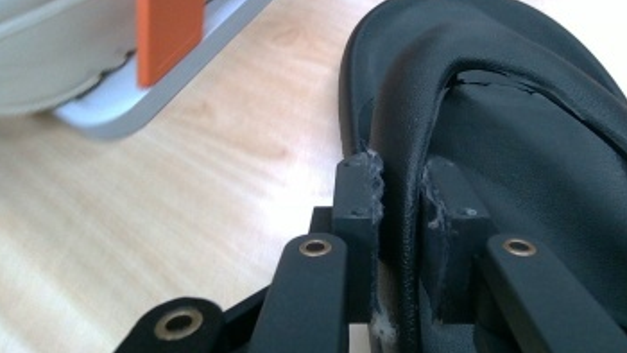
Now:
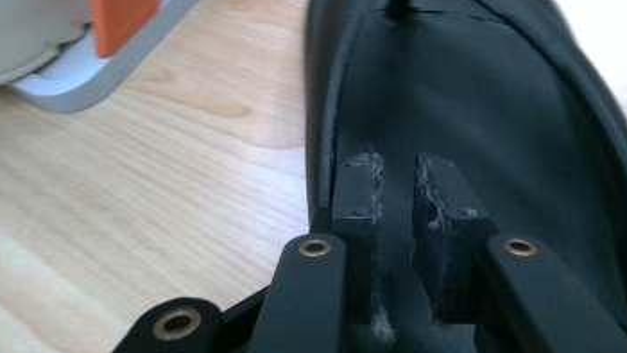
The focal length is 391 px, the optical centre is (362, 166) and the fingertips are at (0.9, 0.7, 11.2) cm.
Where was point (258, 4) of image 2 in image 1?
[300, 39]
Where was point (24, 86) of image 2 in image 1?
[65, 113]
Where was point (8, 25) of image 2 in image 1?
[55, 53]
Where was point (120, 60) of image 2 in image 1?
[160, 90]
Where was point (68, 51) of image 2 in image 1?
[110, 77]
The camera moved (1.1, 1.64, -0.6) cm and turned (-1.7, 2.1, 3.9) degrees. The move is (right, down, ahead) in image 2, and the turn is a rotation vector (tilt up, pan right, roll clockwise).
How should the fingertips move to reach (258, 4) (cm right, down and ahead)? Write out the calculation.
Same point in image 1: (300, 39)
Lens distortion: small
Without the rotation = (300, 39) rotated by (1.7, -2.1, -3.9) degrees = (275, 30)
Disparity in y = 30 - 4 = 26 px
Pixels from centre = 30 - 166 = -136 px
Depth = (focal length * move down - pixels from centre * move ahead) / disparity = (391 * 1.64 - (-136) * (-0.6)) / 26 = (641.24 - 81.6) / 26 = 559.64 / 26 = 21.5 cm
Right of the camera = (x - centre x) * depth / focal length = (258 - 362) * 21.5 / 391 = -5.7 cm
Down from the camera = (y - centre y) * depth / focal length = (4 - 166) * 21.5 / 391 = -8.9 cm
Offset = (right, down, depth) - fingertips = (-5.7, -8.9, 21.5) - (0.9, 0.7, 11.2) = (-6.6, -9.6, 10.3) cm
If I closed now, would that point be between the fingertips? no
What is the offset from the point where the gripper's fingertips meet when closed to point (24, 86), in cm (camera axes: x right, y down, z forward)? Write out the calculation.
Same point in image 1: (65, 113)
Lens distortion: small
Without the rotation = (65, 113) rotated by (1.7, -2.1, -3.9) degrees = (37, 121)
Disparity in y = 121 - 86 = 35 px
Pixels from centre = 121 - 166 = -45 px
Depth = (focal length * move down - pixels from centre * move ahead) / disparity = (391 * 1.64 - (-45) * (-0.6)) / 35 = (641.24 - 27) / 35 = 614.24 / 35 = 17.5 cm
Right of the camera ≈ -15.3 cm
Down from the camera ≈ -3.6 cm
Offset = (right, down, depth) - fingertips = (-15.3, -3.6, 17.5) - (0.9, 0.7, 11.2) = (-16.2, -4.3, 6.3) cm
If I closed now, would that point be between the fingertips? no
